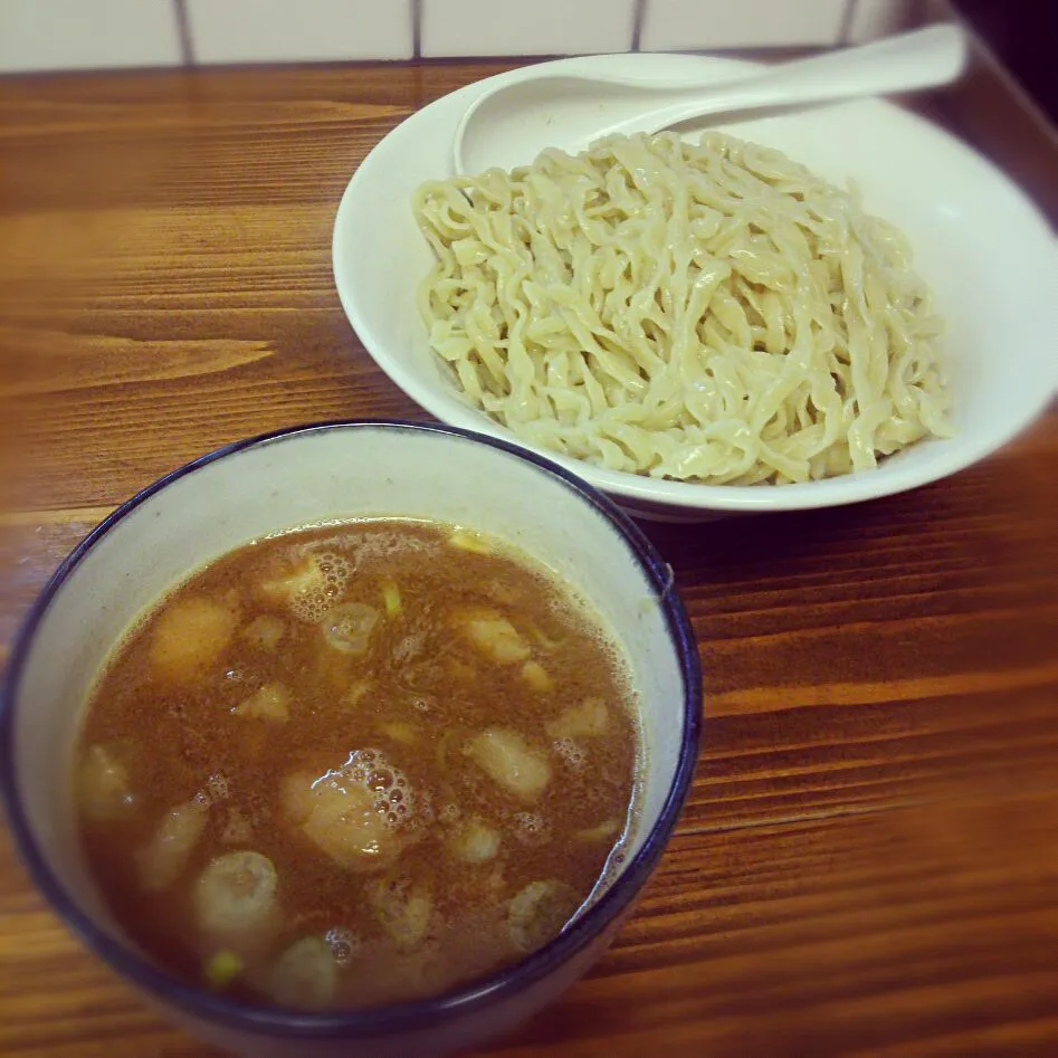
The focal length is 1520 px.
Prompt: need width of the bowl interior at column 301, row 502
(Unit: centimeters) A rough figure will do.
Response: 13 centimeters

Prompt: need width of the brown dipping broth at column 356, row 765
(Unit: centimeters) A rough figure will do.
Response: 11 centimeters

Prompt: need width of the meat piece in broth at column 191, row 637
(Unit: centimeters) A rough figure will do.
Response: 2 centimeters

